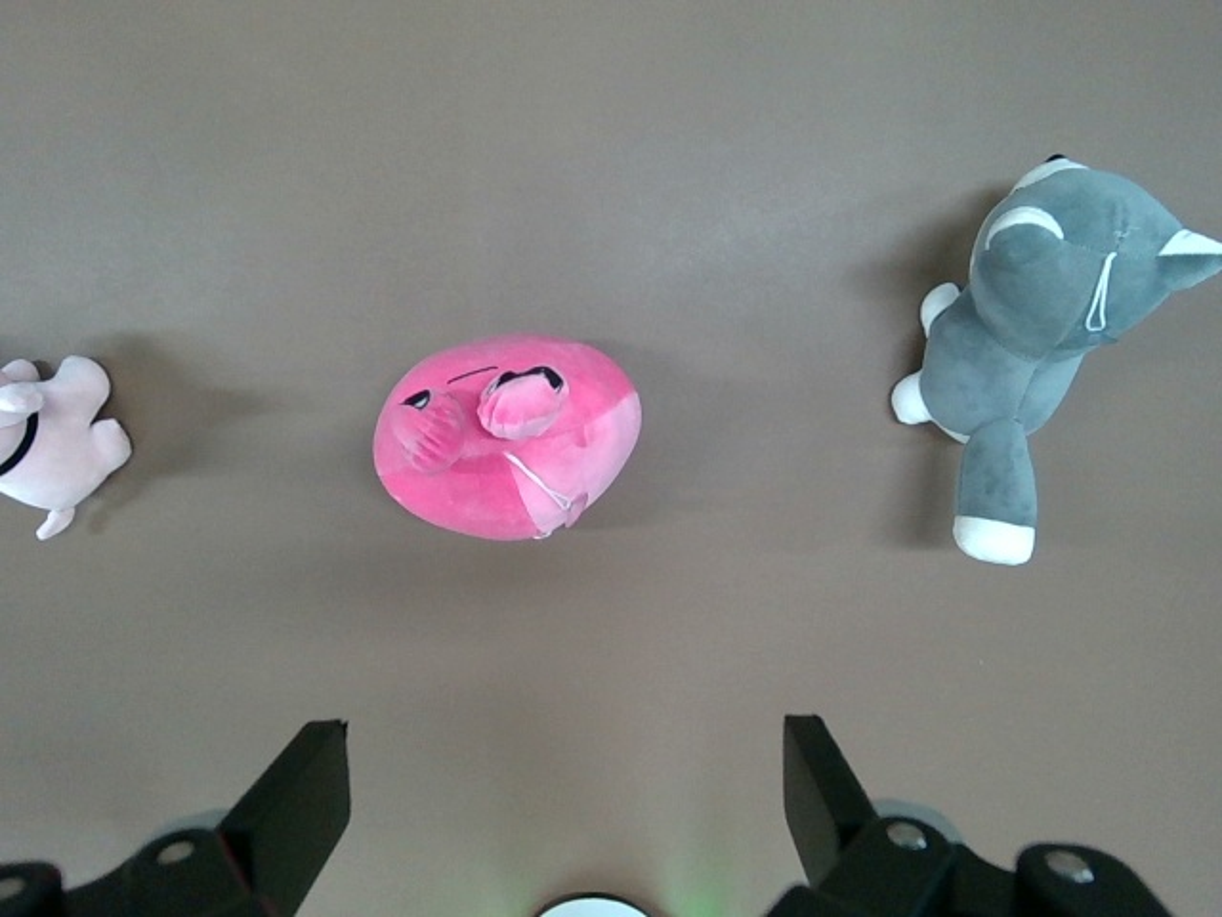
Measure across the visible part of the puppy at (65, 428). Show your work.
Physical span ≈ 14.2 cm
Edges: (65, 358), (65, 528)
Span in the image = 528 − 358 = 170 px
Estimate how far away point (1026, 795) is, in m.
0.664
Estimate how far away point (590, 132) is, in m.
0.566
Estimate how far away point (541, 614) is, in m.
0.640
